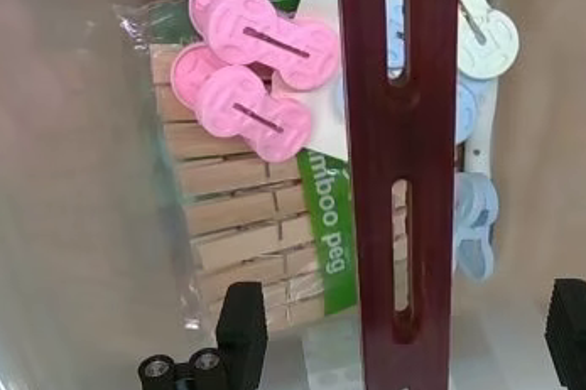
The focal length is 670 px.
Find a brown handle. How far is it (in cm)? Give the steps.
Position in the image: (404, 119)
Endpoints: (350, 134), (453, 134)
Apparent span = 453 - 350 = 103 px
Physical span: about 1.8 cm
Depth = focal length * physical span / apparent span = 670 * 1.8 / 103 = 11.7 cm
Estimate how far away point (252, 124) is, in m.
0.232
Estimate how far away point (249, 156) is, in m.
0.263
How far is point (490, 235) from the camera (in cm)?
30.6
